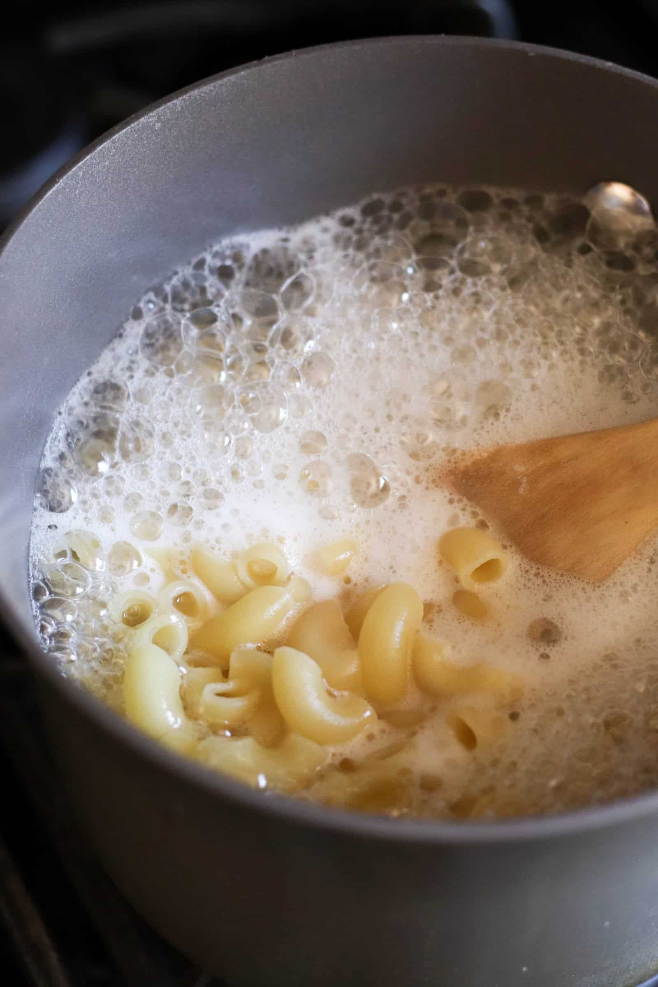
In the real world, how wide is the yellow pasta at (265, 760) in millimetres?
9 mm
real length of the yellow pasta at (265, 760) in millimetres?
29 mm
please estimate depth for the yellow pasta at (265, 760)
a: 197 mm
b: 351 mm
b
